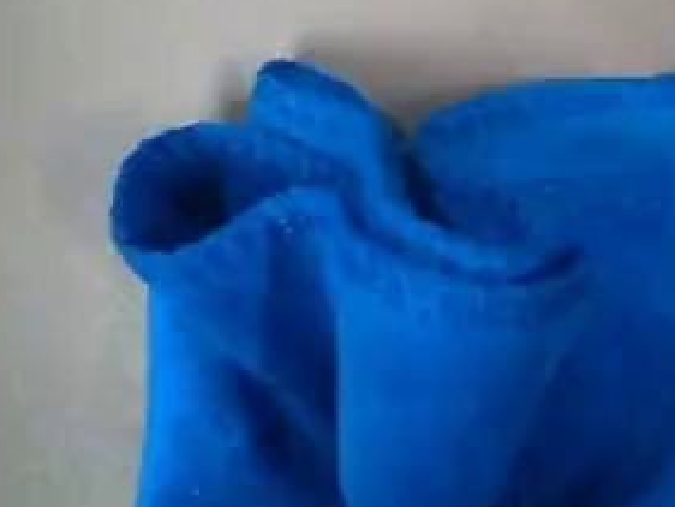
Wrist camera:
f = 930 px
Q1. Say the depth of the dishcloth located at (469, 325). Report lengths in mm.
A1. Looks like 130 mm.

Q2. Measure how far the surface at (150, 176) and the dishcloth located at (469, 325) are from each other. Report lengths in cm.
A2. My estimate is 5.4 cm.

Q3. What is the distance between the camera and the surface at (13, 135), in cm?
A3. Looks like 16.4 cm.

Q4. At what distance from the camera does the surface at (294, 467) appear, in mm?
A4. I'd say 152 mm.

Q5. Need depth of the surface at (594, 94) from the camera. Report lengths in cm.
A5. Somewhere near 13.8 cm.

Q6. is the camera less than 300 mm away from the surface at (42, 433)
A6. yes

